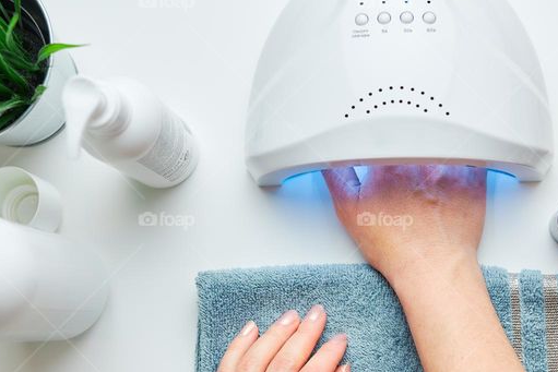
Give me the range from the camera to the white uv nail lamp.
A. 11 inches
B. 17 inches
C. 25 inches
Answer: B.
